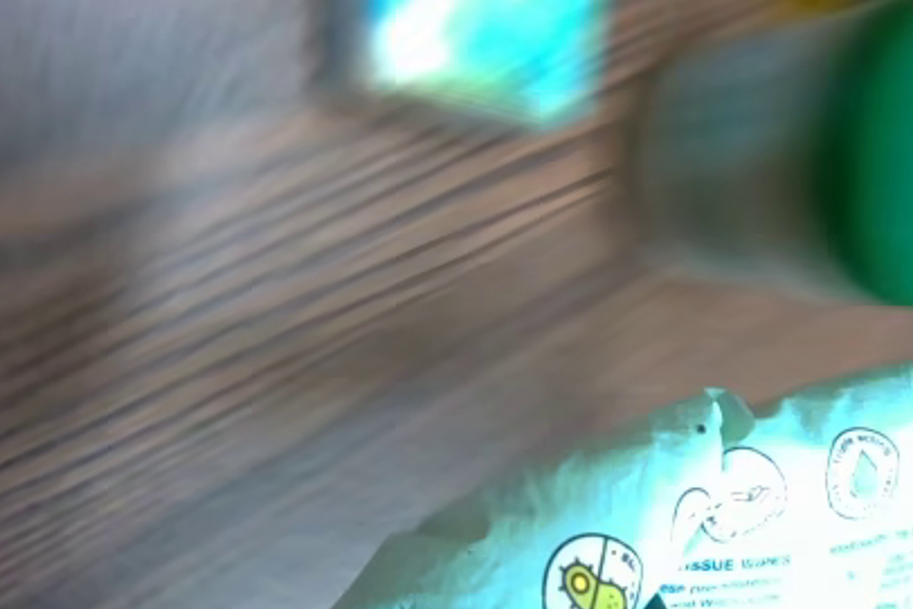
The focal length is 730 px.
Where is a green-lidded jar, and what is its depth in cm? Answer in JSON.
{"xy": [857, 147], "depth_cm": 14.4}
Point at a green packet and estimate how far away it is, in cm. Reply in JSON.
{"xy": [498, 596], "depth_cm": 7.3}
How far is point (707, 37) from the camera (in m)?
0.23
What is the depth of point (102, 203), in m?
0.15
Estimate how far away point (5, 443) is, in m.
0.14
